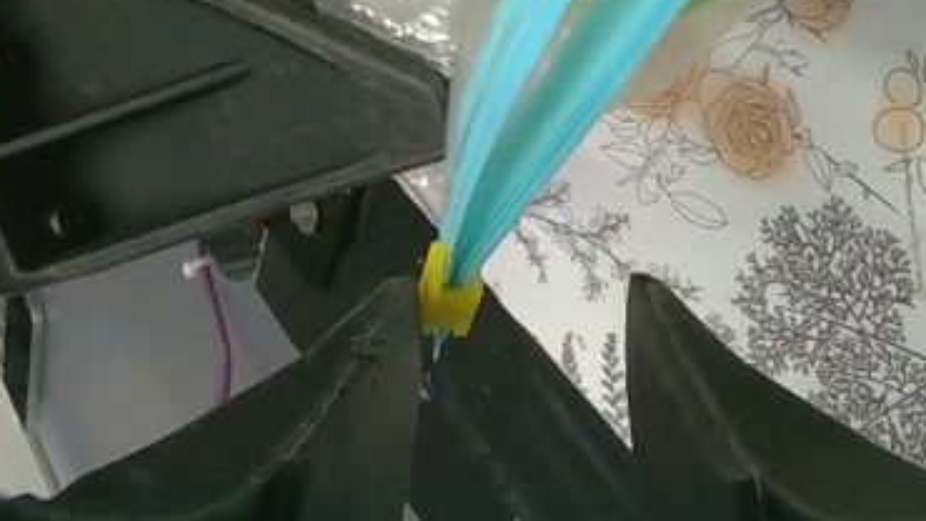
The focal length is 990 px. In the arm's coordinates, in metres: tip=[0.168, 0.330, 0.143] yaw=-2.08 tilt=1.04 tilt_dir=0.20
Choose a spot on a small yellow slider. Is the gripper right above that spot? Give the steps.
Small yellow slider: pixel (449, 291)
Going straight down, the gripper lands at: (522, 300)
Gap right in the image ~ -0.003 m
Gap up in the image ~ 0.003 m
Image right, in the arm's axes = (cos(yaw), sin(yaw)) = (cos(-2.08), sin(-2.08)) = (-0.487, -0.873)
Image up, in the arm's axes = (-sin(yaw), cos(yaw)) = (0.873, -0.487)
Move = gap right * image right + gap up * image up = -0.003 * (-0.487, -0.873) + 0.003 * (0.873, -0.487) = (0.004, 0.001) m
Goal = tip + move = (0.168, 0.330) + (0.004, 0.001) = (0.172, 0.331) m
Length of the move = sqrt(0.004**2 + 0.001**2) = 0.004 m
Lined up (within 0.02 m)? 0.004 < 0.02, so yes
